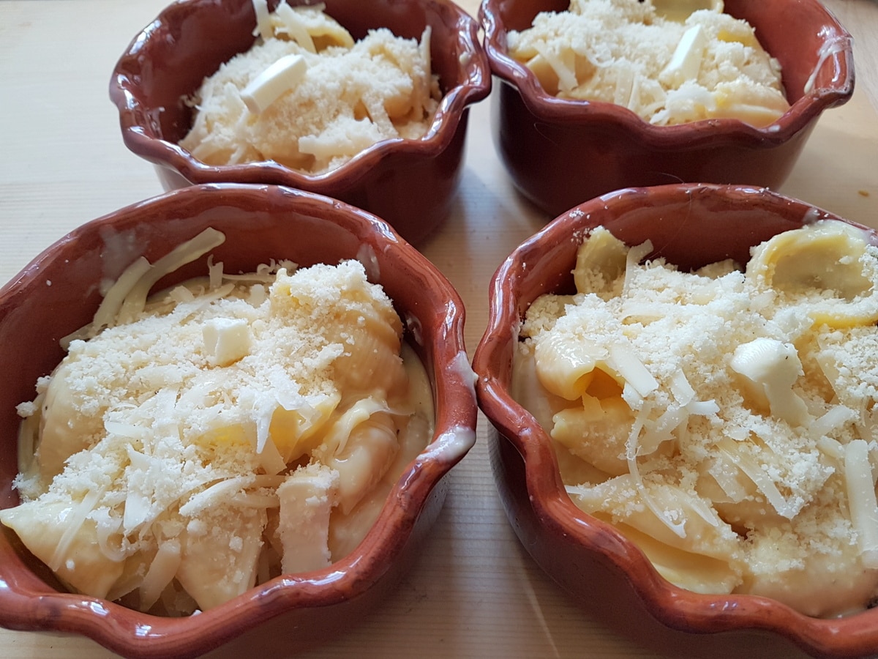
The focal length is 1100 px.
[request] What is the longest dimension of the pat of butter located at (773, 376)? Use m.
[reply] 0.021 m
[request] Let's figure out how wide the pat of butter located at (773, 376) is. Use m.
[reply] 0.012 m
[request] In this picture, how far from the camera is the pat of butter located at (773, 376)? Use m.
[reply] 0.232 m
